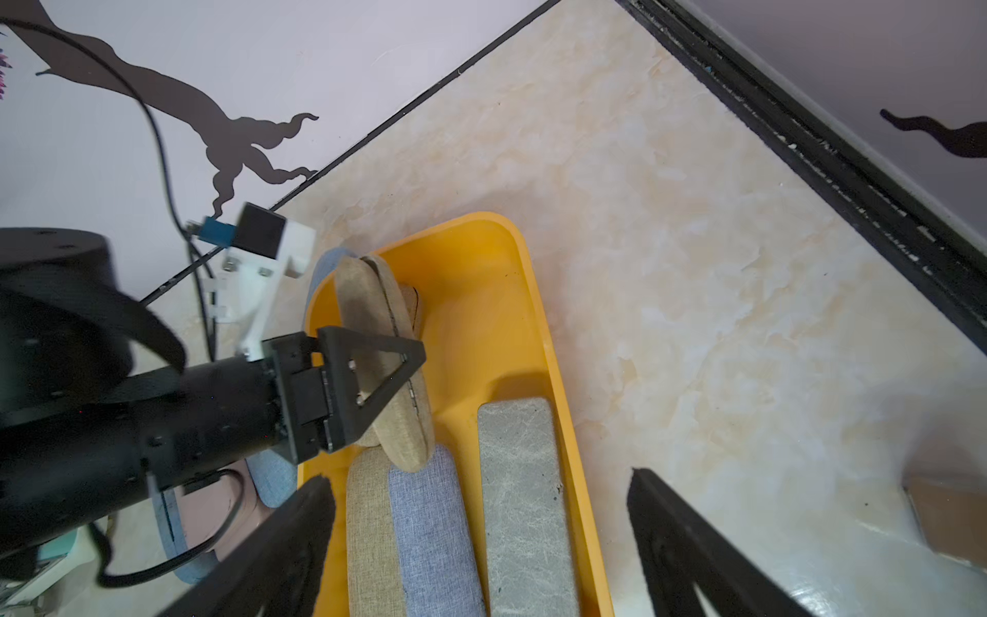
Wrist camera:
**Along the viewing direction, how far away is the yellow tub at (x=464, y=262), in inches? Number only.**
15.3

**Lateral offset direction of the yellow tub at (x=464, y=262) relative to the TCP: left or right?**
left

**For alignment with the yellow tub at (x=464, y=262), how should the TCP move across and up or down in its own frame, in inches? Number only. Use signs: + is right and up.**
-0.9, -2.0

